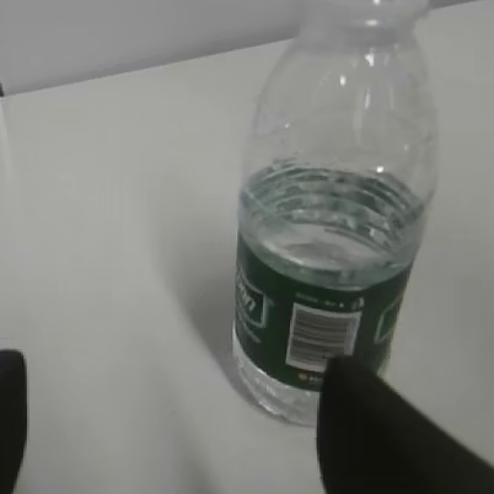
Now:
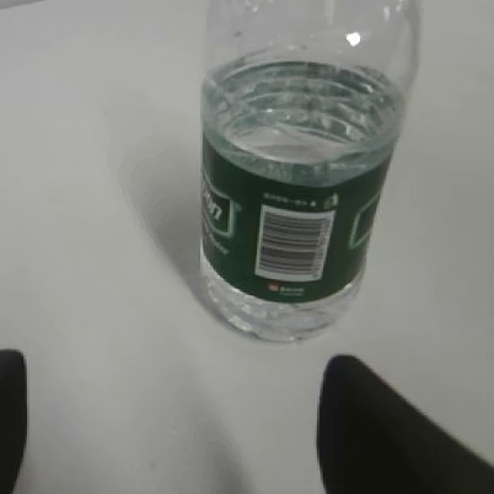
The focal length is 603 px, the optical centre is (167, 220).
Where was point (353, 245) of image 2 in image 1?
[378, 340]
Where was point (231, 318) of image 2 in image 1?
[261, 400]
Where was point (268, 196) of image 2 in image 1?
[299, 295]
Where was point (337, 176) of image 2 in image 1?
[363, 281]
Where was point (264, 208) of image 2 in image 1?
[296, 305]
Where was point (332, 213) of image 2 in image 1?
[358, 313]
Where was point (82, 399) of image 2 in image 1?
[119, 476]
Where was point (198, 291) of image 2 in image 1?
[229, 372]
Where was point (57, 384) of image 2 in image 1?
[95, 459]
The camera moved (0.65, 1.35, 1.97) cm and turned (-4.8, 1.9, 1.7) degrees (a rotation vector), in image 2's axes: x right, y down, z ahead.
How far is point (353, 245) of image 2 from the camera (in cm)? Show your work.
Match in image 1: (378, 340)
Lens distortion: small
Corrected for the turn = (378, 340) rotated by (4.8, -1.9, -1.7) degrees = (356, 281)
Parallax in y = 281 - 245 = 36 px
Pixels from centre = 281 - 220 = 61 px
Depth = (focal length × move down - pixels from centre × move ahead) / parallax = (603 × 1.35 - 61 × 1.97) / 36 = (814.05 - 120.17) / 36 = 693.88 / 36 = 19.3 cm
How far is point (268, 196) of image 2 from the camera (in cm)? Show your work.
Match in image 1: (299, 295)
Lens distortion: small
Corrected for the turn = (299, 295) rotated by (4.8, -1.9, -1.7) degrees = (279, 240)
Parallax in y = 240 - 196 = 44 px
Pixels from centre = 240 - 220 = 20 px
Depth = (focal length × move down - pixels from centre × move ahead) / parallax = (603 × 1.35 - 20 × 1.97) / 44 = (814.05 - 39.4) / 44 = 774.65 / 44 = 17.6 cm
